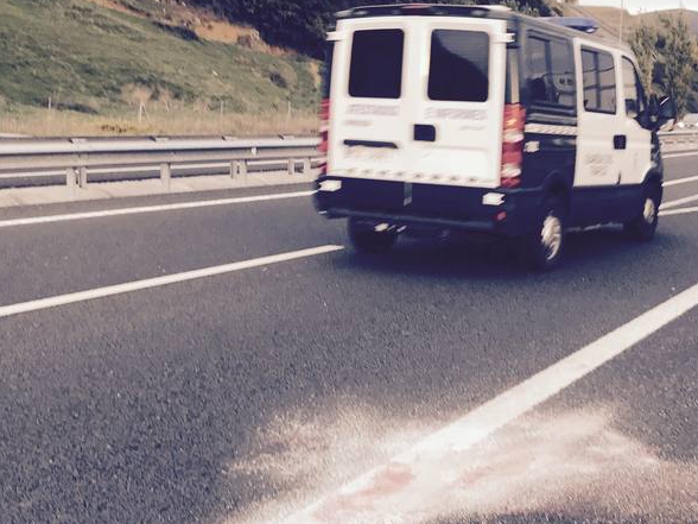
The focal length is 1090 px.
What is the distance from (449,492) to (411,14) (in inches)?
247

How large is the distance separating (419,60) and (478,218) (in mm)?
1518

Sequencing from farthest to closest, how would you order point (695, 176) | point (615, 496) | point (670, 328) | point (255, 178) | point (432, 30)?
1. point (695, 176)
2. point (255, 178)
3. point (432, 30)
4. point (670, 328)
5. point (615, 496)

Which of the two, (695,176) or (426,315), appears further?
(695,176)

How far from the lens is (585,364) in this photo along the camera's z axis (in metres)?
6.65

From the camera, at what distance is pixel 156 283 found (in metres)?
8.86

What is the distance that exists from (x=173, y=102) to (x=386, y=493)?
44644mm

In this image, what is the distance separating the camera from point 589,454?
4.94 metres

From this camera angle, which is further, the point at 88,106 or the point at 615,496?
the point at 88,106

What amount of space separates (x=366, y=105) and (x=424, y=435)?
536cm

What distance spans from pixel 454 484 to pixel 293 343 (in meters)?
2.61

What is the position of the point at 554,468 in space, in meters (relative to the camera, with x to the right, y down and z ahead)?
(0.90, 0.90, 4.73)

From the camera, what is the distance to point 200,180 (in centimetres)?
1750

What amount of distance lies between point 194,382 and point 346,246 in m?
5.52

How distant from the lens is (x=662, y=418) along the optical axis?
5549 millimetres

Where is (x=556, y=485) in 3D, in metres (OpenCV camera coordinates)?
(0.86, 0.93, 4.53)

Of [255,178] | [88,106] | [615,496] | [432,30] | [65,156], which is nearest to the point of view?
[615,496]

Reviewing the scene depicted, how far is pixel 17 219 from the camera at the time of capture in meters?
12.7

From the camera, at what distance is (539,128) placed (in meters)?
9.76

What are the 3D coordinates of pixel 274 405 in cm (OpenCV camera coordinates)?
(-37, 73, 560)

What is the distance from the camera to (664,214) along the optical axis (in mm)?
15873

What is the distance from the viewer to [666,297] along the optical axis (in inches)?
354
